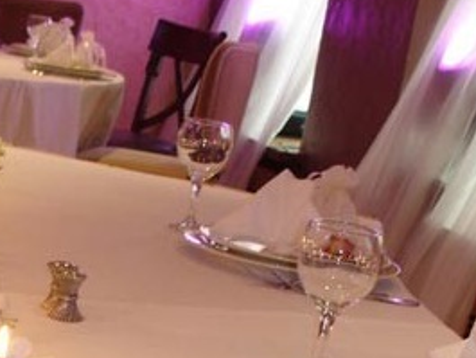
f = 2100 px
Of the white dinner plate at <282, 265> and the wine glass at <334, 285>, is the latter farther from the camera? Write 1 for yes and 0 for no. 0
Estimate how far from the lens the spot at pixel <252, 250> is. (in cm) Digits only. 257
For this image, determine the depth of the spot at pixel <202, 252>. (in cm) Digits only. 270
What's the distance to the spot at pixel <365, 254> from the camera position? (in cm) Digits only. 202
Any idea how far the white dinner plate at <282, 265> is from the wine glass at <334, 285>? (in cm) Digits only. 51
